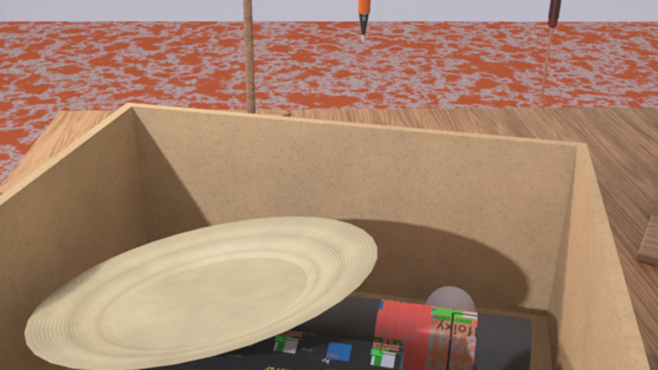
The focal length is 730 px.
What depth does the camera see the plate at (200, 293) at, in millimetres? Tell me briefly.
Roughly 490 mm.
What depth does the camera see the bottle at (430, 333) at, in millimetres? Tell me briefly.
Roughly 544 mm.
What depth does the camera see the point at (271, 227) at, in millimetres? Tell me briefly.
Roughly 565 mm.
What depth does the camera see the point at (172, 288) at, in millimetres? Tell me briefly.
Roughly 508 mm.
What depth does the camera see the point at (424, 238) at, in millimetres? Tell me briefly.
Roughly 647 mm.
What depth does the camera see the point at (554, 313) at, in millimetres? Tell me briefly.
Roughly 609 mm.
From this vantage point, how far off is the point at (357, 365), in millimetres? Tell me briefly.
The depth is 452 mm.
